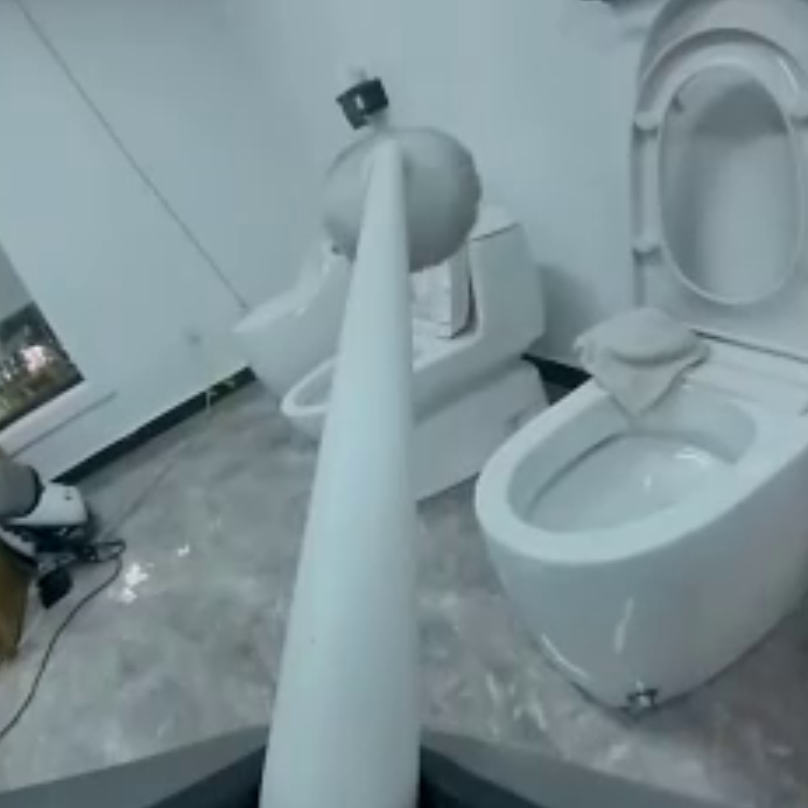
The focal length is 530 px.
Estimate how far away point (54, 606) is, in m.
1.77
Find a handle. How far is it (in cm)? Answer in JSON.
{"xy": [341, 599], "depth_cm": 9.3}
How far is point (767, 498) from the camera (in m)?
0.53
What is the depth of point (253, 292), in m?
2.77
